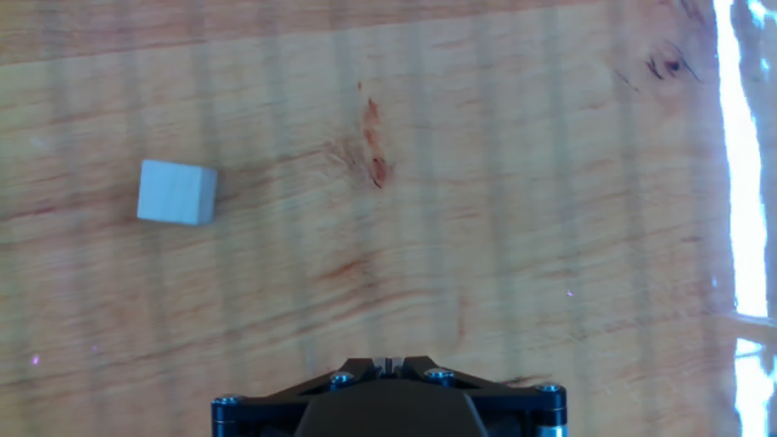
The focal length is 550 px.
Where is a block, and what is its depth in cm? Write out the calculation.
Pixel: (176, 200)
Opposite edges: (140, 188), (213, 197)
Span in the image = √((213 − 140)² + (197 − 188)²) = 74 px
Physical span ≈ 3.7 cm
Distance from the camera = focal length × physical span ÷ span in the image = 550 × 3.7 ÷ 74 = 27.5 cm
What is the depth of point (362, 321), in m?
0.32
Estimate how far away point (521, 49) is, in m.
0.32
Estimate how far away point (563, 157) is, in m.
0.32
